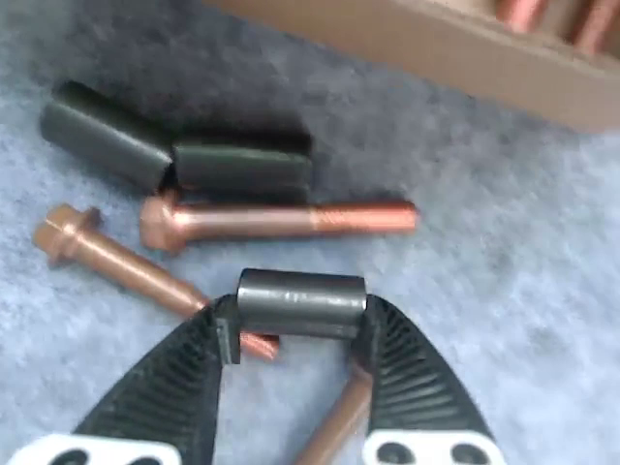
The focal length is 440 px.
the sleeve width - 1.6 cm
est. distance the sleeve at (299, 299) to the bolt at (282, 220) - 2.2 cm
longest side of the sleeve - 3.3 cm
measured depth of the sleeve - 11.3 cm
